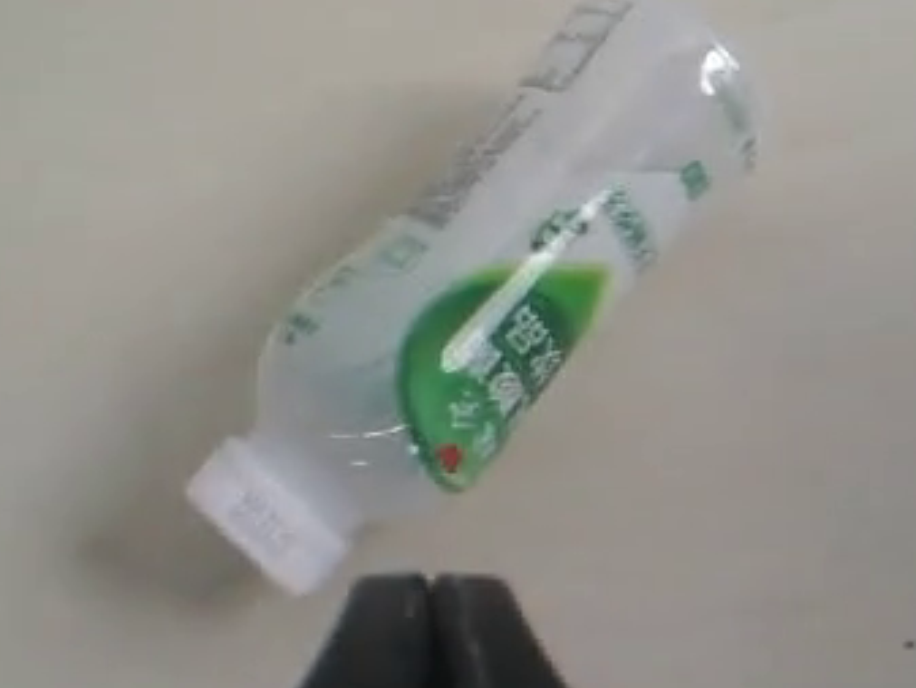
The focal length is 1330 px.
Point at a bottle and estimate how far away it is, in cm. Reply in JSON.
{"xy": [653, 134], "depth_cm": 33.0}
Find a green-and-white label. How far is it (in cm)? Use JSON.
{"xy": [504, 346], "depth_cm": 31.8}
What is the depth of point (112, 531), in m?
0.37
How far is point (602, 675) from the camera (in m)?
0.34
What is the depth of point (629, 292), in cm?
37.5
